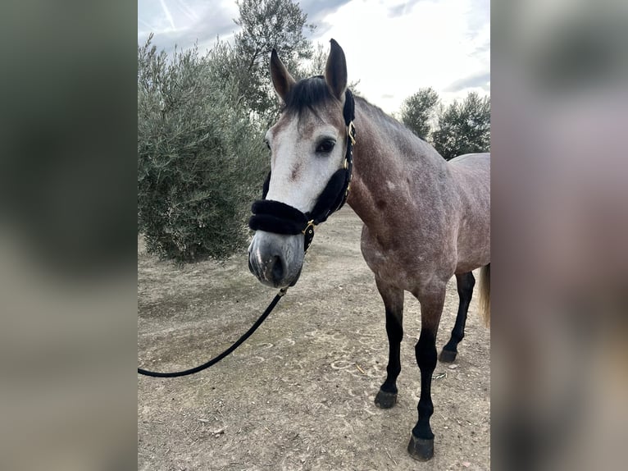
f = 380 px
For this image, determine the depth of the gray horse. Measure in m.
1.62

